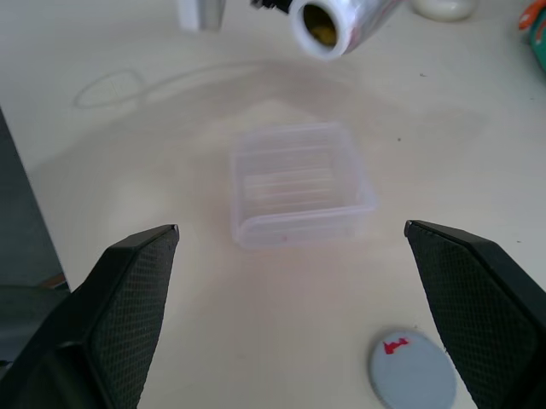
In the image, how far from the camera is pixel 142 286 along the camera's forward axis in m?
0.073

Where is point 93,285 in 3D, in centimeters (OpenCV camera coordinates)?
(-3.4, 1.6, 6.4)

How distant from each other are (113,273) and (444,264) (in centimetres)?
7.5

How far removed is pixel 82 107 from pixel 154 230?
0.358m

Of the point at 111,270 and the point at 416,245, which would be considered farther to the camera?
the point at 416,245

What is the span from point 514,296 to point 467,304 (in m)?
0.014

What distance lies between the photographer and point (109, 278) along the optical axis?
6.6cm

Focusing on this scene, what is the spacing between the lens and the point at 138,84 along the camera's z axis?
40.8 cm

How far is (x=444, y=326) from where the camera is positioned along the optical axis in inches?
3.26

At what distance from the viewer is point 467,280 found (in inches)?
2.85

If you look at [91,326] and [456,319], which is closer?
[91,326]

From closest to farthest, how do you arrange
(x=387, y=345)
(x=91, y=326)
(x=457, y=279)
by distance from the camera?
(x=91, y=326) < (x=457, y=279) < (x=387, y=345)

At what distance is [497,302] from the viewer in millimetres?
63

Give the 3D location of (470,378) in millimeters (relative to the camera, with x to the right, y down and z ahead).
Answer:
(44, 38, 72)

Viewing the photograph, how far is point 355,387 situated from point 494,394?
0.144 m

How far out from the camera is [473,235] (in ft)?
0.259

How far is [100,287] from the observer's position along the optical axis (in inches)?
2.51

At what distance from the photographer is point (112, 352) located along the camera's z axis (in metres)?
0.061

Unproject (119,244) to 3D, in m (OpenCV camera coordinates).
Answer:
(-0.035, 0.010, 0.078)

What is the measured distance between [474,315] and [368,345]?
14.8 cm

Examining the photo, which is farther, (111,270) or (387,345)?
(387,345)

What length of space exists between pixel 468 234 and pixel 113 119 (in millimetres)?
373

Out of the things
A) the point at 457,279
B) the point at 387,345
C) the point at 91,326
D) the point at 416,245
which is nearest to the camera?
the point at 91,326
